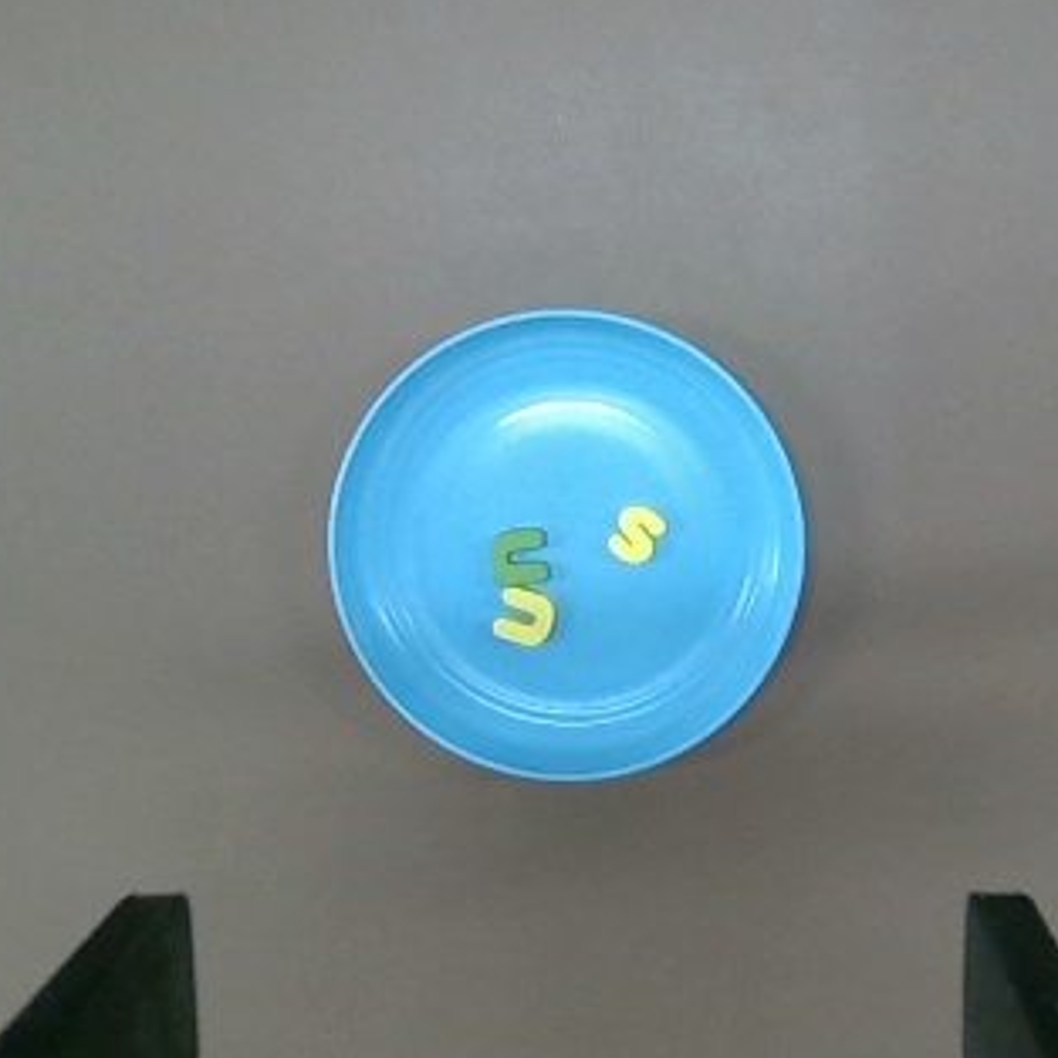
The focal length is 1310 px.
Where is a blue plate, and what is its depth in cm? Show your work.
Pixel: (589, 414)
Opposite edges: (326, 547), (806, 547)
Apparent size = 806 - 326 = 480 px
True size ≈ 20.0 cm
Distance from the camera = focal length · true size / apparent size = 1310 · 20.0 / 480 = 54.6 cm
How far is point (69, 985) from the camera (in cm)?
12.7
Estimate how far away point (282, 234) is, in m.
0.564
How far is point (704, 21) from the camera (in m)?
0.552
